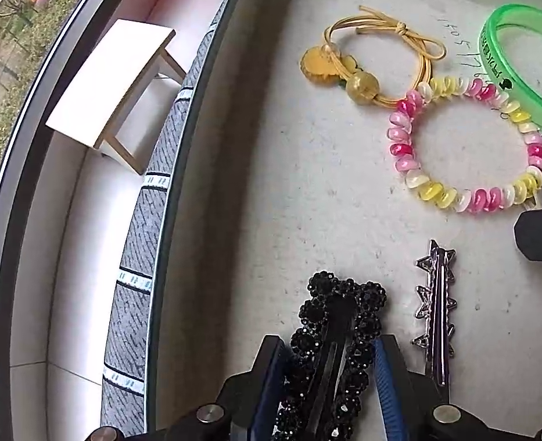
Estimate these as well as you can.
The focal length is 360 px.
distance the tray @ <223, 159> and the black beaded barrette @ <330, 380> 3.7 inches
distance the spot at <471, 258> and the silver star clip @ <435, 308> 1.0 inches
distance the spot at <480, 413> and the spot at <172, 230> 5.4 inches
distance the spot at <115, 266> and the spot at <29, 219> 9.3 inches
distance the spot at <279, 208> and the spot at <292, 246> 0.6 inches
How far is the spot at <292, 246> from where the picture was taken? 5.3 inches
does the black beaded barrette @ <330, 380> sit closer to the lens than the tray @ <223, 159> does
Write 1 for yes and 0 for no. 1
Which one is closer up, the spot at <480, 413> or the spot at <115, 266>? The spot at <480, 413>
